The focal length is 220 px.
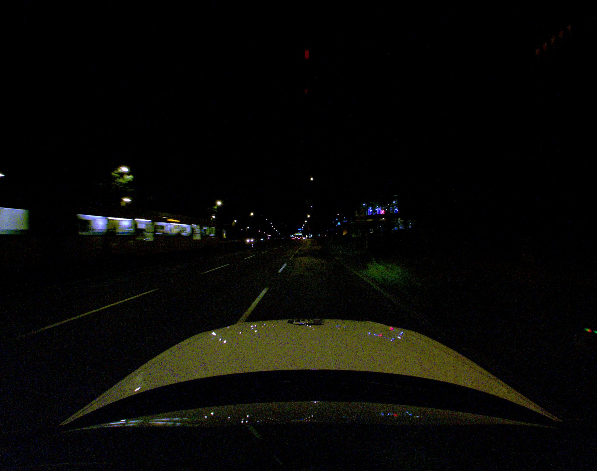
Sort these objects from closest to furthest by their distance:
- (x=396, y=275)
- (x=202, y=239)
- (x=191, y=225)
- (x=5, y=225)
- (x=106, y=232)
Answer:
(x=396, y=275)
(x=5, y=225)
(x=106, y=232)
(x=191, y=225)
(x=202, y=239)

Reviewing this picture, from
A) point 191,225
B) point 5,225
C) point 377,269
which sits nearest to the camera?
point 377,269

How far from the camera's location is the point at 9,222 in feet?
34.0

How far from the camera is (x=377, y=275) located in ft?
23.6

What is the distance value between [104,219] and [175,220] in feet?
16.9

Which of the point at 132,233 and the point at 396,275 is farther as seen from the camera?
the point at 132,233

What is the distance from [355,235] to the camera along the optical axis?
53.6 m

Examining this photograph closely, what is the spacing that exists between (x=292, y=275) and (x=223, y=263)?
6.20 m

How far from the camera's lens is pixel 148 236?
16.6 metres

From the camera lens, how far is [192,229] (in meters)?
22.7

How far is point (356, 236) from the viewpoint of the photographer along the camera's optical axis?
53738 millimetres

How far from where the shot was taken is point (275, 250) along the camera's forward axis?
24.5m

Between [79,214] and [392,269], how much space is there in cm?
1546

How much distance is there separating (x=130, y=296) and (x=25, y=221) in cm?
1050

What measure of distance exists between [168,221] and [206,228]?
9.53 meters

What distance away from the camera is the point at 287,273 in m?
9.27

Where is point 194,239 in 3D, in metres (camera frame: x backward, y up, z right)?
(-22.98, -0.58, -11.11)

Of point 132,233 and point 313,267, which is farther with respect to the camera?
point 132,233

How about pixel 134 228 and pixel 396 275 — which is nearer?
pixel 396 275

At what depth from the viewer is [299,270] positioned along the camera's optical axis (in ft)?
33.2

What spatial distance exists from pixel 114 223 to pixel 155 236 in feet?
11.9

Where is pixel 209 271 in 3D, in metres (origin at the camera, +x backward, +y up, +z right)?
(-10.10, -1.68, -4.24)

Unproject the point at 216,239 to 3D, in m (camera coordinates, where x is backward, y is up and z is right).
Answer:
(-28.09, -0.62, -10.85)
